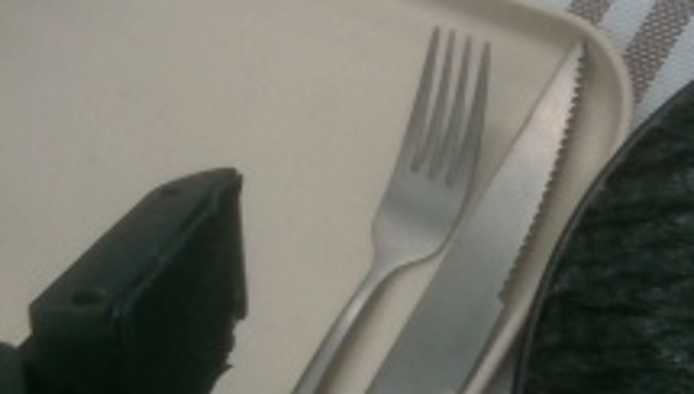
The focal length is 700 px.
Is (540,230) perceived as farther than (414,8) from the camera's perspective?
No

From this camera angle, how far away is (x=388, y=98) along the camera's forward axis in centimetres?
21.5

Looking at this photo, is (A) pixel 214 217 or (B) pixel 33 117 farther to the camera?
(B) pixel 33 117

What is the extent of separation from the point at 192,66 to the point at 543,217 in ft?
0.47

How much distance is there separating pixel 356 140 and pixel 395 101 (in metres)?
0.02

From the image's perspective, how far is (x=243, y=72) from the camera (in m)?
0.24

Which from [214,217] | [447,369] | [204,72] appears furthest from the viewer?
[204,72]

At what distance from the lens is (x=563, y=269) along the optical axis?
151mm

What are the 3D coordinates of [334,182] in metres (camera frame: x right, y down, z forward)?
(-0.003, -0.004, 0.212)

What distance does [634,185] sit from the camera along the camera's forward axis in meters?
0.15

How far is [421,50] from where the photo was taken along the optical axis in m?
0.22

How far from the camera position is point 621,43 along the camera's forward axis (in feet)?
0.63

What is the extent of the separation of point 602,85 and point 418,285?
0.07 meters

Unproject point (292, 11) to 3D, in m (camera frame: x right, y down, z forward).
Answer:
(-0.019, -0.065, 0.247)

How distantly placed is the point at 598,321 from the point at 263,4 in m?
0.17

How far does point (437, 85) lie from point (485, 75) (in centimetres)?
1.5

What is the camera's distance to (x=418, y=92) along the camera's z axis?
210mm

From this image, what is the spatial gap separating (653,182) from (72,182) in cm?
19.6

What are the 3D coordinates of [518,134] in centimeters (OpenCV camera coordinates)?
(4.7, -1.7, 18.6)

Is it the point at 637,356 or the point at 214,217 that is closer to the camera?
the point at 214,217

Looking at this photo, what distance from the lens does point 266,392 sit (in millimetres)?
195

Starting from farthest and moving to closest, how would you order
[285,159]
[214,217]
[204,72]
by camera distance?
[204,72], [285,159], [214,217]

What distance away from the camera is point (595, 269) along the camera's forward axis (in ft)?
0.49
